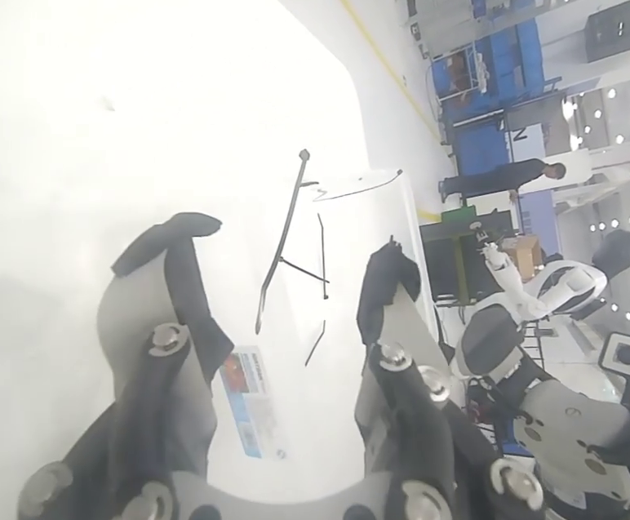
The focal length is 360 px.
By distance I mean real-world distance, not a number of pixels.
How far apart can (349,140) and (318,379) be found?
0.360 m

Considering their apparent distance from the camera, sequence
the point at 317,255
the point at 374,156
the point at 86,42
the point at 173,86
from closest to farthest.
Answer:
1. the point at 86,42
2. the point at 173,86
3. the point at 317,255
4. the point at 374,156

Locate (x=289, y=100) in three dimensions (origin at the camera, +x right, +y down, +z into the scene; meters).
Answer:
(-0.031, -0.178, 0.407)

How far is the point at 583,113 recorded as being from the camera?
6.505m

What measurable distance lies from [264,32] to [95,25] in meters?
0.214

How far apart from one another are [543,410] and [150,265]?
11.72 inches

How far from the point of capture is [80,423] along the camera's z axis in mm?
165

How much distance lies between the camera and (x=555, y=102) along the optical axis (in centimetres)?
615.7

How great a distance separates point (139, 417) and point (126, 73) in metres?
0.228

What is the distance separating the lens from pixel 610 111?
642.9cm

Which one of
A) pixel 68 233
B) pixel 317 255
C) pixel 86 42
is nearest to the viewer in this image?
pixel 68 233

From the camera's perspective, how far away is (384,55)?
11.613 feet

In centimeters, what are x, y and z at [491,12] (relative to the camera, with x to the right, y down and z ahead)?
(232.7, -329.4, 509.6)

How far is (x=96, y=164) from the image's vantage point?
0.636 feet

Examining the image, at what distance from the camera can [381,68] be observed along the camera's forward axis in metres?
3.430

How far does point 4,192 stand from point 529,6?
6796 mm

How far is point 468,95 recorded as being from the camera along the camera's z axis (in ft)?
19.844

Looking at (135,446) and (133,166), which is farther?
(133,166)

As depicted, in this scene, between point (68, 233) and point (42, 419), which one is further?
point (68, 233)

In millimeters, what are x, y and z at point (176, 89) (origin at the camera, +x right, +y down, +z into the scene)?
(-101, -122, 258)

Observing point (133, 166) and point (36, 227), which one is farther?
point (133, 166)

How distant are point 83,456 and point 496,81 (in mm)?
7050

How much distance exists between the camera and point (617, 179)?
649.8 cm
